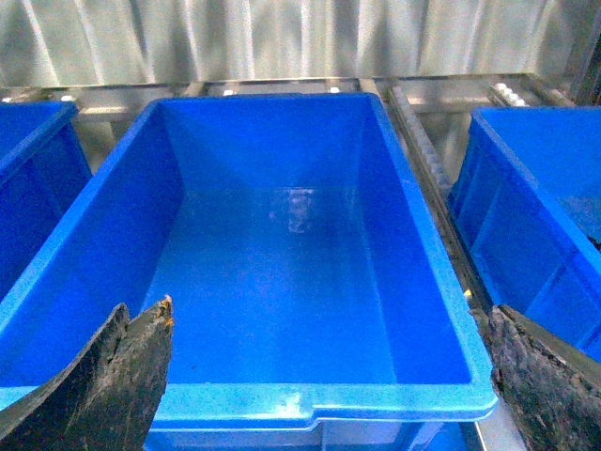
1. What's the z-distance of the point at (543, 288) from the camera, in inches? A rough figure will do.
15in.
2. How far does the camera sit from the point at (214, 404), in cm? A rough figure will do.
22cm or so.
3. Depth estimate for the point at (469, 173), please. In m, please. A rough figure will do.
Maybe 0.58m.
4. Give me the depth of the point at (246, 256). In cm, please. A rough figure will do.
58cm, roughly.
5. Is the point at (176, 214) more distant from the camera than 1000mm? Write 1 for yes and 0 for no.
0
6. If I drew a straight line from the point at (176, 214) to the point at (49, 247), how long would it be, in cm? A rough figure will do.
33cm
